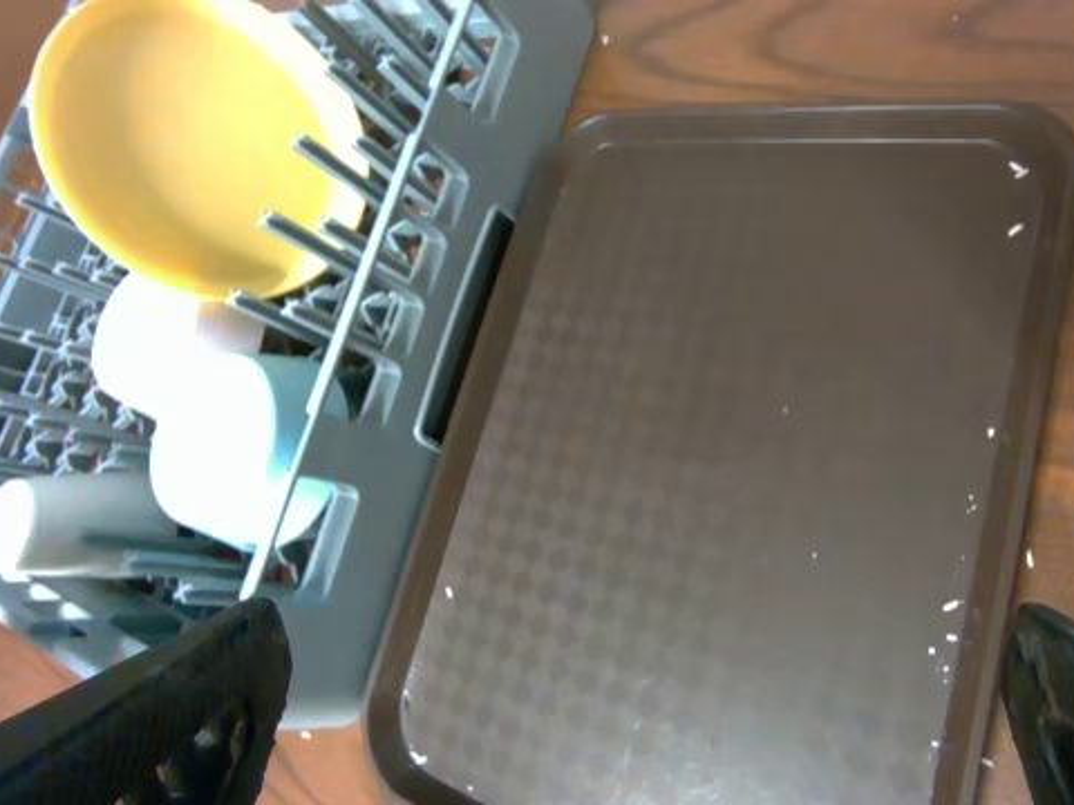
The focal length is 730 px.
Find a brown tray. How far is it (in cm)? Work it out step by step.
Pixel: (735, 477)
Edges: (457, 405), (1024, 511)
Span in pixels = √((1024 - 457)² + (511 - 405)²) = 577 px
Actual span ≈ 30.0 cm
Depth = focal length × actual span / span in pixels = 730 × 30.0 / 577 = 38.0 cm
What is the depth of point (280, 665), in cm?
9.6
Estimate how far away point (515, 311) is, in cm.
44.2
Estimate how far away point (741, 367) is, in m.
0.374
